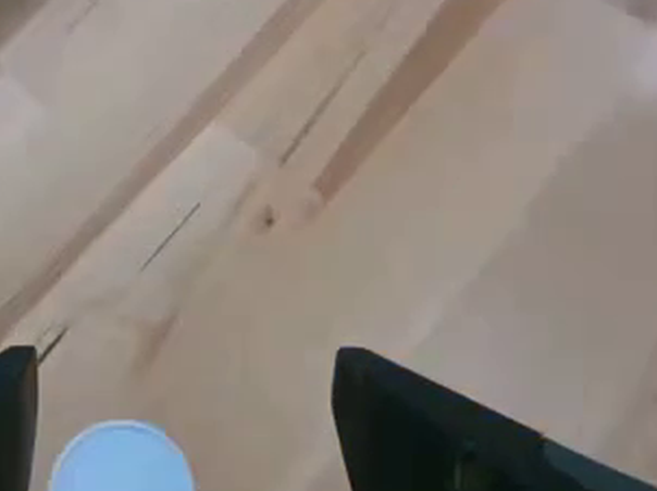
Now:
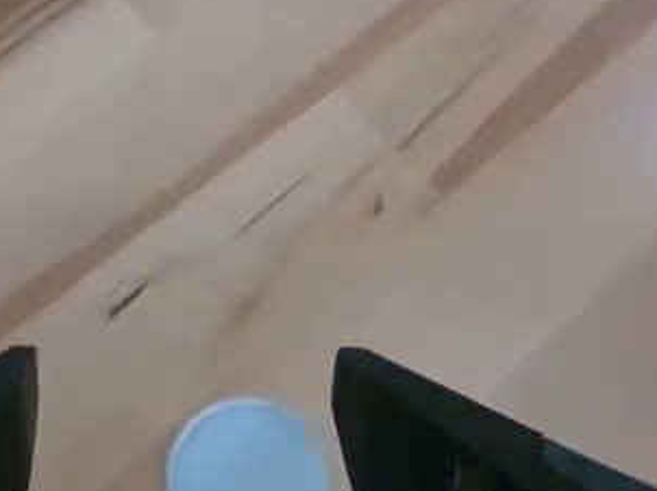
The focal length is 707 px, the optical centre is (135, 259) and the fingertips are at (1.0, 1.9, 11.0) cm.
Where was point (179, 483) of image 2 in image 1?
out of view
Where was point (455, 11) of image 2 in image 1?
[313, 29]
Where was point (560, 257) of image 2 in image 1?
[444, 235]
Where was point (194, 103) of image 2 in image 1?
[86, 158]
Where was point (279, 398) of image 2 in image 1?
[180, 422]
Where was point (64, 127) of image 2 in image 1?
out of view
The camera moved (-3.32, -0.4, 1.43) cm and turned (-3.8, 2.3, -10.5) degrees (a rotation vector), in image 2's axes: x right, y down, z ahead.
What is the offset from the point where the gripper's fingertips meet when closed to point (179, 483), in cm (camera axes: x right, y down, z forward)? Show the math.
In image 1: out of view, so can't triangulate
Depth by eye ≈ 11.3 cm
Right of the camera = (x - centre x) · depth / focal length = (179 - 135) · 11.3 / 707 = 0.7 cm
Down from the camera = (y - centre y) · depth / focal length = (483 - 259) · 11.3 / 707 = 3.6 cm
Offset = (right, down, depth) - fingertips = (0.7, 3.6, 11.3) - (1.0, 1.9, 11.0) = (-0.3, 1.7, 0.3) cm
Would the fingertips close on that exact spot? maybe
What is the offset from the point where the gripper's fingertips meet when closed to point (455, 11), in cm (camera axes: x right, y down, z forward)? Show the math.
In image 1: (313, 29)
Lens distortion: small
Without the rotation = (313, 29) rotated by (3.8, -2.3, 10.5) degrees = (330, 13)
Disparity in x = 330 - 455 = -125 px
Pixels from centre = 330 - 135 = 195 px
Depth = (focal length · move right - pixels from centre · move ahead) / disparity = (707 · (-3.32) - 195 · 1.43) / (-125) = (-2347.24 - 278.85) / (-125) = -2626.09 / (-125) = 21.0 cm
Right of the camera = (x - centre x) · depth / focal length = (455 - 135) · 21.0 / 707 = 9.5 cm
Down from the camera = (y - centre y) · depth / focal length = (11 - 259) · 21.0 / 707 = -7.4 cm
Offset = (right, down, depth) - fingertips = (9.5, -7.4, 21.0) - (1.0, 1.9, 11.0) = (8.5, -9.3, 10.0) cm
Would the fingertips close on that exact spot? no
